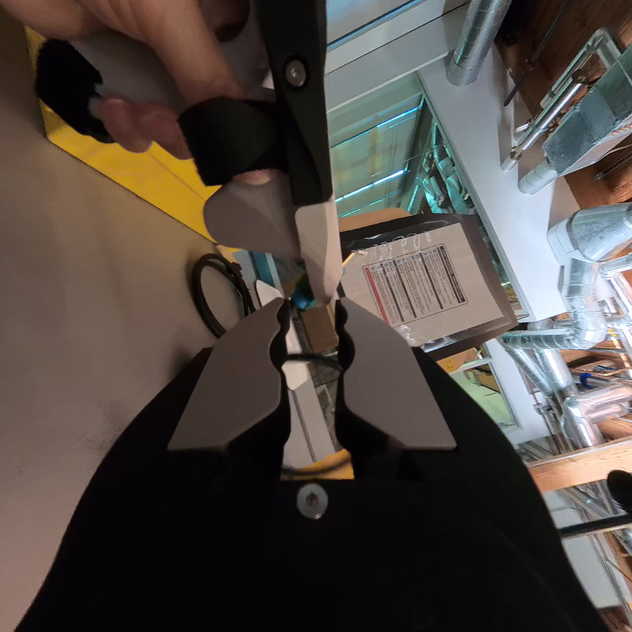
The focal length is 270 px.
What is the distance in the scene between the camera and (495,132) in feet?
8.835

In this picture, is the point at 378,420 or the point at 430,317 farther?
the point at 430,317

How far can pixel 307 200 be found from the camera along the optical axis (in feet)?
0.329

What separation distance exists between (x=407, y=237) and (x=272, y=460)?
45.3cm

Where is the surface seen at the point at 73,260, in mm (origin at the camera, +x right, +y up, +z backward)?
(-166, 38, -182)

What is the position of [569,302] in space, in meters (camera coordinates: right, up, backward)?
(2.218, 0.119, -2.316)

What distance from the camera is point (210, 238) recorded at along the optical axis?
38.5 cm

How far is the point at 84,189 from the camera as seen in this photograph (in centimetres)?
21.0

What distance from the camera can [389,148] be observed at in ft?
15.162

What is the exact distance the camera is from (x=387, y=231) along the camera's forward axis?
522 millimetres

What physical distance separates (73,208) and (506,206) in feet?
10.964

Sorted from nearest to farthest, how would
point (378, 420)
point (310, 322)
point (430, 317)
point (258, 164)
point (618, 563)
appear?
point (378, 420) < point (258, 164) < point (430, 317) < point (310, 322) < point (618, 563)

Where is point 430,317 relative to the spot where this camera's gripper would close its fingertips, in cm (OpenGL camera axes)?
(21.7, -1.0, -35.4)

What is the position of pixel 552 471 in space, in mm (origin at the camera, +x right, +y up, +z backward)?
(2112, -1386, -2368)

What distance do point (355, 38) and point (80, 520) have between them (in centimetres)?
391.1

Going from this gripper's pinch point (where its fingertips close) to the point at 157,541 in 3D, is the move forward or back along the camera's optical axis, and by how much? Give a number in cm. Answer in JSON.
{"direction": "back", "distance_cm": 10.0}

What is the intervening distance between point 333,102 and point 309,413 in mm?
3465

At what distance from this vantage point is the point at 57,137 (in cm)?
19.3

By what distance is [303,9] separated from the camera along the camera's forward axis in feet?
0.233

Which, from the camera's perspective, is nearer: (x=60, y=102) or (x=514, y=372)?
(x=60, y=102)

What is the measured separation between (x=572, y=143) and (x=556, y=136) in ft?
0.543

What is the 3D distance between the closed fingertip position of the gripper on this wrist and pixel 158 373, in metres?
0.157

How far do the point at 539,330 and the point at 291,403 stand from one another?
3.279 meters

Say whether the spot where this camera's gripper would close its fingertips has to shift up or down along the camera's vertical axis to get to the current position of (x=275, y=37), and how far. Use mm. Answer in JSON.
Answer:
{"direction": "up", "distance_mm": 70}

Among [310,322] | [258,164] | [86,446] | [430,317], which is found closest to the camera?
[258,164]

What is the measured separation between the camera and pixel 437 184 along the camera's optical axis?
4058 millimetres
